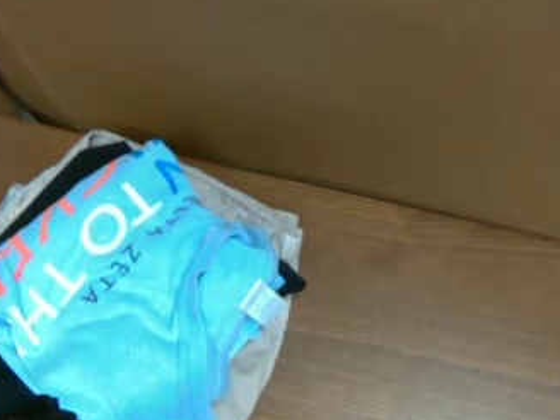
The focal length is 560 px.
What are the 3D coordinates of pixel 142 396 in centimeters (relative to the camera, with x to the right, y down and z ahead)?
(-9.7, 13.3, 40.0)

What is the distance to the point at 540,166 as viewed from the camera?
0.474m

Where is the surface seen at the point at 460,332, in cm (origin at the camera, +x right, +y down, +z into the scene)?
(18.2, 12.4, 54.3)

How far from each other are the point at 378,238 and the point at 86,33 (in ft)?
1.124

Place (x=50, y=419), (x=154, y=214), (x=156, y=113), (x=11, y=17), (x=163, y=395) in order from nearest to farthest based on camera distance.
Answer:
(x=50, y=419) < (x=163, y=395) < (x=154, y=214) < (x=11, y=17) < (x=156, y=113)

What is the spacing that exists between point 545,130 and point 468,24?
0.419 ft

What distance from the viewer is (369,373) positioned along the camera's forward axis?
0.524 m

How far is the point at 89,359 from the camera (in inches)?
16.27

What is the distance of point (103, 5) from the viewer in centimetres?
45.3

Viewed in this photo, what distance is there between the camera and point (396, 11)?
0.368 metres

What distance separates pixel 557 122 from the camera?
417 mm

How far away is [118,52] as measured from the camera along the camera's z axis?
1.657ft

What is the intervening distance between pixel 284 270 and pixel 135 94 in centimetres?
23.0

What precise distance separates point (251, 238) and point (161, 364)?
0.117 metres

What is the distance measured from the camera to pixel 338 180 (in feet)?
1.982

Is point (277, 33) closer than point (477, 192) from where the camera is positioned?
Yes

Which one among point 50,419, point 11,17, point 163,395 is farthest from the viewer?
point 11,17

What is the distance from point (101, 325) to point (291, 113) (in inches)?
9.58

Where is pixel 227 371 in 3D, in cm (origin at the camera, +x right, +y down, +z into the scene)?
(-4.1, 13.0, 44.9)

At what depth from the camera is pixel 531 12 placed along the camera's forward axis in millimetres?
335

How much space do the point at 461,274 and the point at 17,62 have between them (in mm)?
501

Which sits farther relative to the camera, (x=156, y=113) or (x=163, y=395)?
(x=156, y=113)

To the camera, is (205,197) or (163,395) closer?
(163,395)
